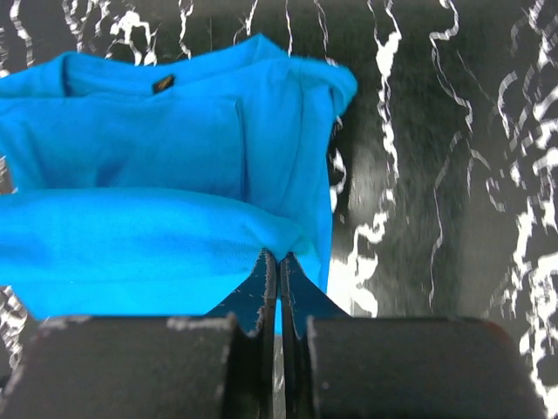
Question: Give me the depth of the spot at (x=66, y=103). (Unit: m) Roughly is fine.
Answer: 0.25

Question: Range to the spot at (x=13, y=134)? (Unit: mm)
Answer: 261

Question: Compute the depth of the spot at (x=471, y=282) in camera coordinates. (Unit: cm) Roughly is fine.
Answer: 26

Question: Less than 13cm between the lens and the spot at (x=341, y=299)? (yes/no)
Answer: No

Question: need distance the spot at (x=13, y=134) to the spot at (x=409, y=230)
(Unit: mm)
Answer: 314

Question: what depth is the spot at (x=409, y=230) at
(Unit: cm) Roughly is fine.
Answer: 26

